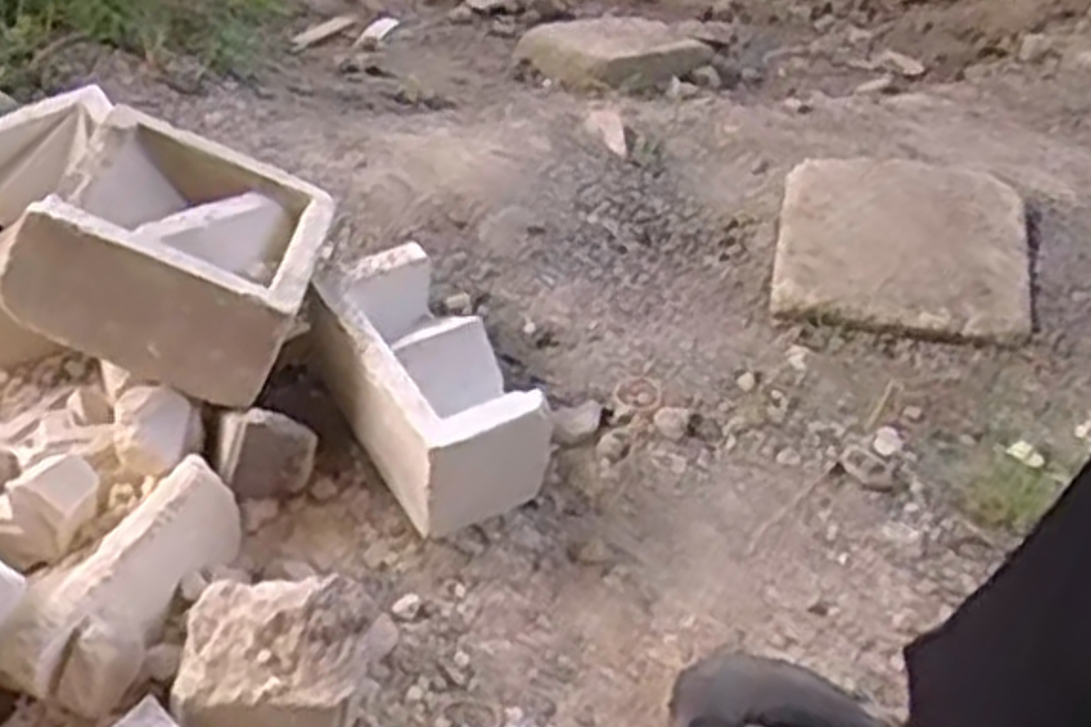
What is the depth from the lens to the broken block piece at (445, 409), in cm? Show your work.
Opposite edges: (352, 263), (511, 511)
Physical size parallel to the image plane ≈ 22.2 cm
Size in the image = √((511 - 352)² + (511 - 263)²) = 295 px
Focal length ≈ 1210 px
Depth = focal length · physical size / size in the image = 1210 · 22.2 / 295 = 91.1 cm
